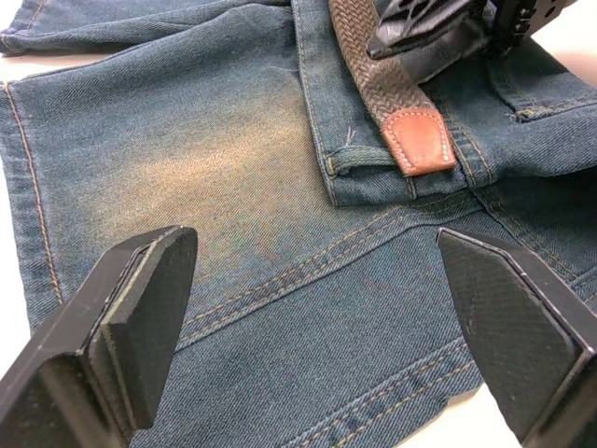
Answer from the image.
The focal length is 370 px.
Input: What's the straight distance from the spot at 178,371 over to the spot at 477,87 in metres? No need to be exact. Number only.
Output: 0.21
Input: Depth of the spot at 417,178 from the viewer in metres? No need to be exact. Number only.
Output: 0.18
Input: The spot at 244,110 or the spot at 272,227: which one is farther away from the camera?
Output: spot at 244,110
